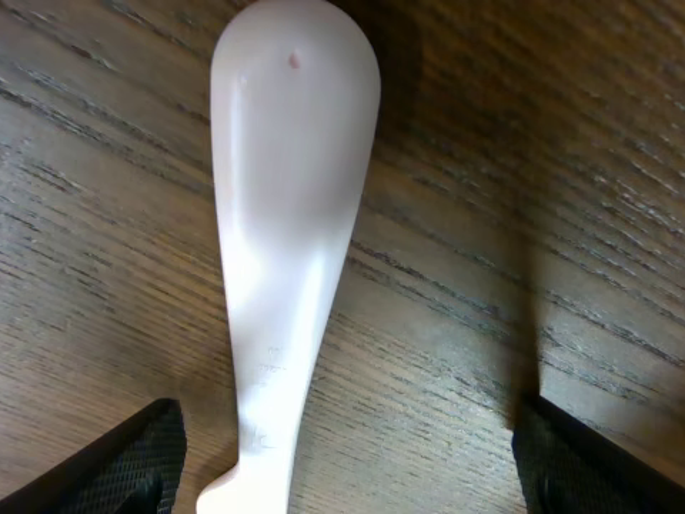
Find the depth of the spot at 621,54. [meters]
0.061 meters.

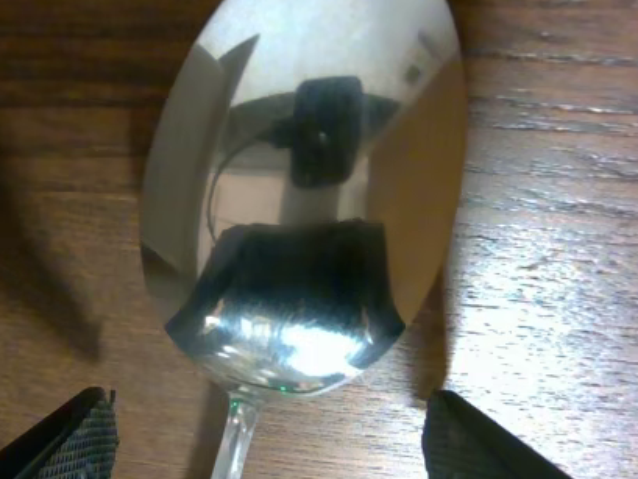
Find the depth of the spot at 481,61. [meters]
0.066 meters.

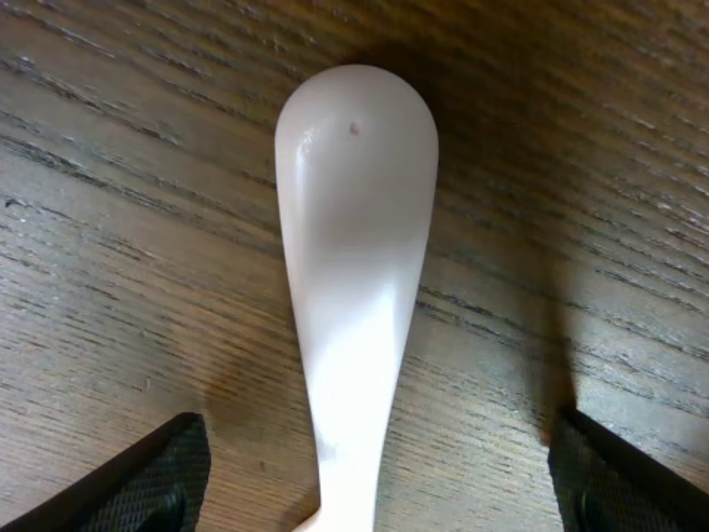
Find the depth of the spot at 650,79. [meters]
0.062 meters.

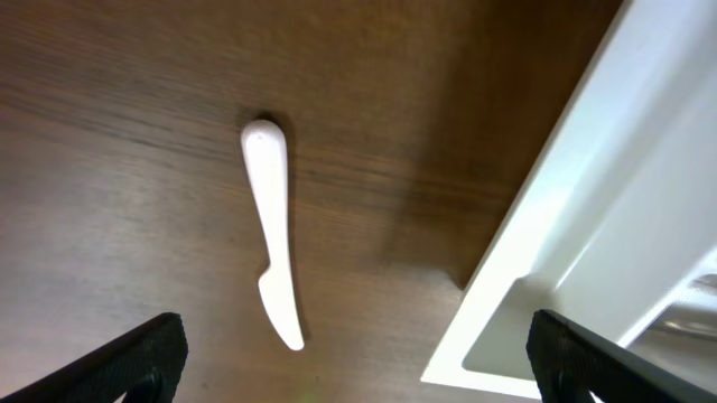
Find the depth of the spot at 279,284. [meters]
0.238 meters.

